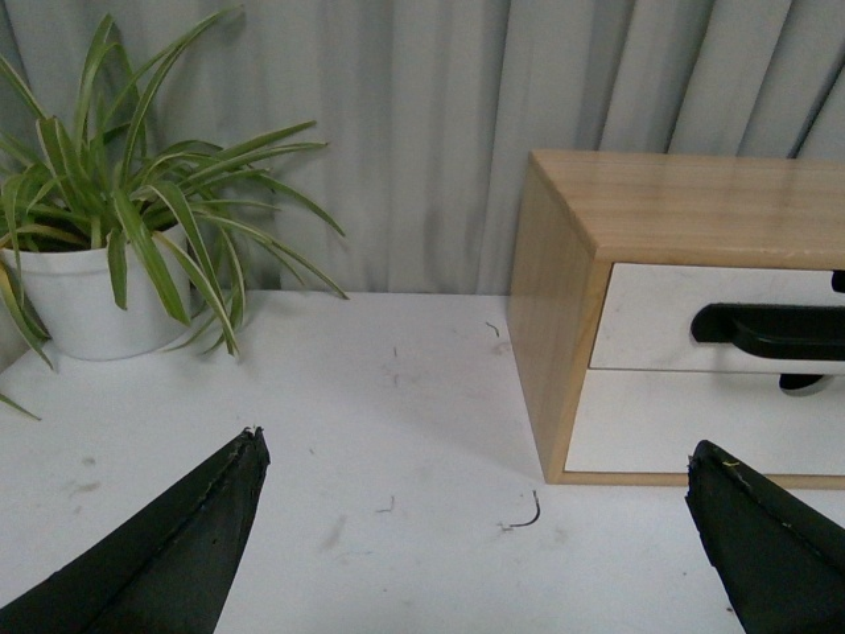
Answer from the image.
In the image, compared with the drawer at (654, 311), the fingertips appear lower.
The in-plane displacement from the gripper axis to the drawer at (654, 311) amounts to 0.142 m to the right and 0.093 m down.
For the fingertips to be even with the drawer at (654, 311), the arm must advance 0.222 m.
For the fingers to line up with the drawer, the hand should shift 0.142 m to the right.
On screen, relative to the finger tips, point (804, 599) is lower.
